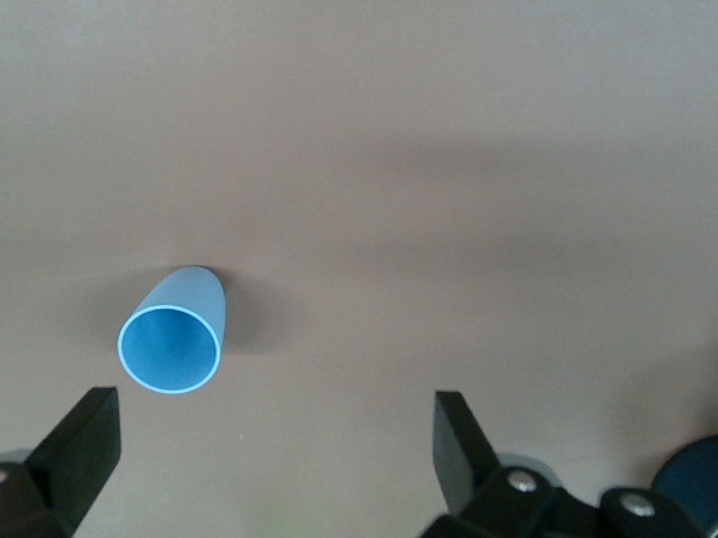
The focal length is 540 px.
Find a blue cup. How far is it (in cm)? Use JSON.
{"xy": [170, 341], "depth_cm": 47.6}
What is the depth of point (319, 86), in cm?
45.7
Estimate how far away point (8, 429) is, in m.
0.554
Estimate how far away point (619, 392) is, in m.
0.559
